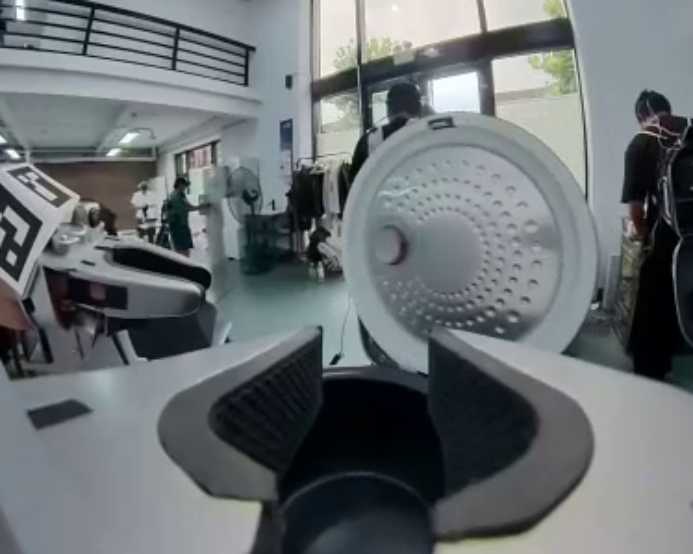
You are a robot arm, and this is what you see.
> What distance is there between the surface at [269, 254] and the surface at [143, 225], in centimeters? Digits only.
298.7
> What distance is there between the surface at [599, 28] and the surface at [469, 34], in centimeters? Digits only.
137.1
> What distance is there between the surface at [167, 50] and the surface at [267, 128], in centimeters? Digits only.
185.1
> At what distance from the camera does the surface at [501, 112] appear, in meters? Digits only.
2.225
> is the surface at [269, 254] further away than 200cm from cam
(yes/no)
yes
